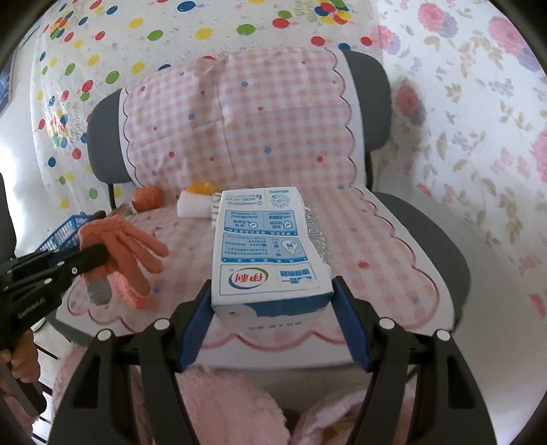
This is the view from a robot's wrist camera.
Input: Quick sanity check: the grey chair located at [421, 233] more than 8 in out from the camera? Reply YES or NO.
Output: YES
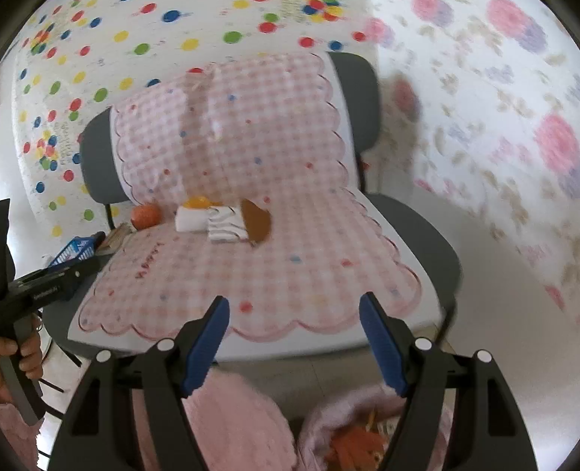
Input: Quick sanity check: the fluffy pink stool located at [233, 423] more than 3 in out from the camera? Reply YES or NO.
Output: YES
